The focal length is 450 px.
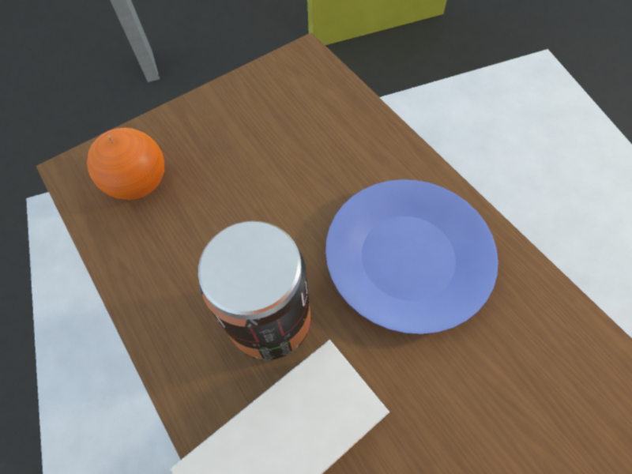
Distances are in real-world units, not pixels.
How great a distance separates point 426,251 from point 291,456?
0.248 meters

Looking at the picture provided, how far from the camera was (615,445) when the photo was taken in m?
0.394

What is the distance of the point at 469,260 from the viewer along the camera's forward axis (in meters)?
0.469

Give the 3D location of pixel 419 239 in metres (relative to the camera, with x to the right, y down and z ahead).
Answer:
(0.114, 0.003, 0.488)

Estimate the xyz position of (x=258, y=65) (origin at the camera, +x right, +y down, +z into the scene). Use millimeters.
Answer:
(-80, -241, 626)

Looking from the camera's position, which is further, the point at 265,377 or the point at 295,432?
the point at 265,377

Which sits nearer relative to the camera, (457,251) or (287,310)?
(287,310)

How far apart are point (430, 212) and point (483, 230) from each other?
60 mm

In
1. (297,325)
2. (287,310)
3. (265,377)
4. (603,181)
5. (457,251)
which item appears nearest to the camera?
(287,310)

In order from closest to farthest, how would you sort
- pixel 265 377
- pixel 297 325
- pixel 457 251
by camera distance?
pixel 297 325, pixel 265 377, pixel 457 251

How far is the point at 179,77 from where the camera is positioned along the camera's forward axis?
1720 mm

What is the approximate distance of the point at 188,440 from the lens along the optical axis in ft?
1.324

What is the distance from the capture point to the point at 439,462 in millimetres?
391

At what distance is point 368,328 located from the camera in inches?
17.64

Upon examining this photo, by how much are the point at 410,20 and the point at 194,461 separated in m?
1.879

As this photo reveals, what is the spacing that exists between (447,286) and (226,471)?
27.0 centimetres

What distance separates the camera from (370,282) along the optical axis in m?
0.466

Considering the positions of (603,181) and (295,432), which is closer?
(295,432)

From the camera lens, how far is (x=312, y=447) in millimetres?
350

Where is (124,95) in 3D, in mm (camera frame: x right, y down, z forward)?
(-723, -535, 1684)

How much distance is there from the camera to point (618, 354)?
43.1 centimetres

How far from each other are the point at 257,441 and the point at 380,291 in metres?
0.188

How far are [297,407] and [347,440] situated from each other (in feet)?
0.155
